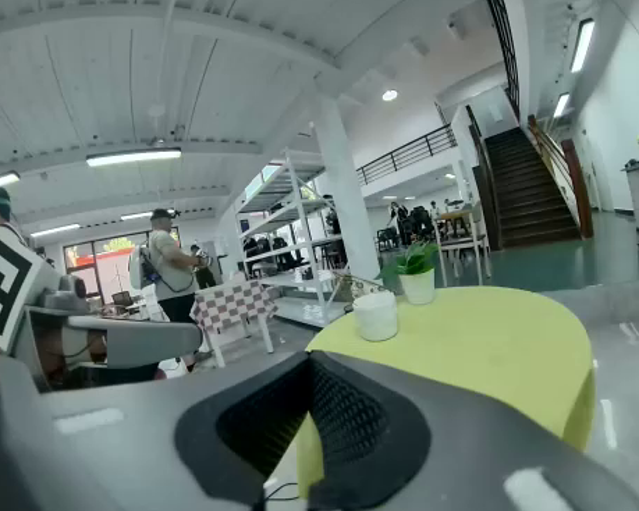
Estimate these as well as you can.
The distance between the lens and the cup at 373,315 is 0.4 m.
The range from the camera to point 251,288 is 1.8 m.
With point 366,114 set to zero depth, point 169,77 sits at -5.0 m.
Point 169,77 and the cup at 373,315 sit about 2.6 m from each other.
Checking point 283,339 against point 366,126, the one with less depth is point 283,339.
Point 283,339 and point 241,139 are 2.9 m apart.
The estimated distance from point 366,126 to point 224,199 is 5.4 m.
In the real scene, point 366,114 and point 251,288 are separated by 7.2 m, point to point.
